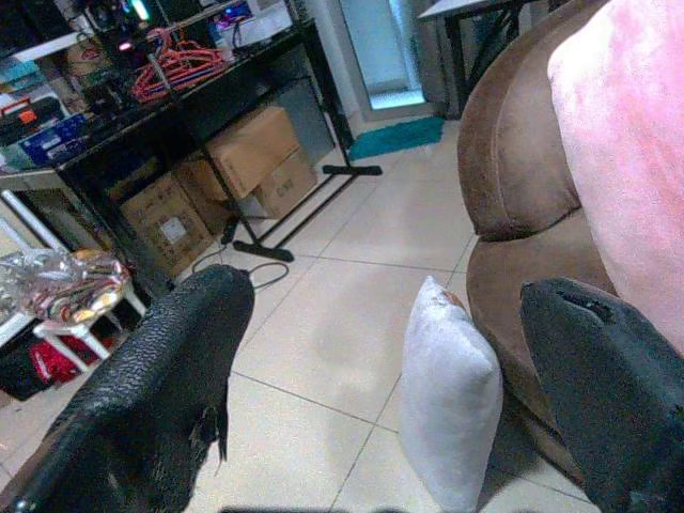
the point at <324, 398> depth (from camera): 1.13 m.
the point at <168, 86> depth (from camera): 1.37 m.
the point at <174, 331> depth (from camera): 0.07 m.
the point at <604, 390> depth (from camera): 0.07 m.
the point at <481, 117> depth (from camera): 0.77 m.
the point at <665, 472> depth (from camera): 0.06 m.
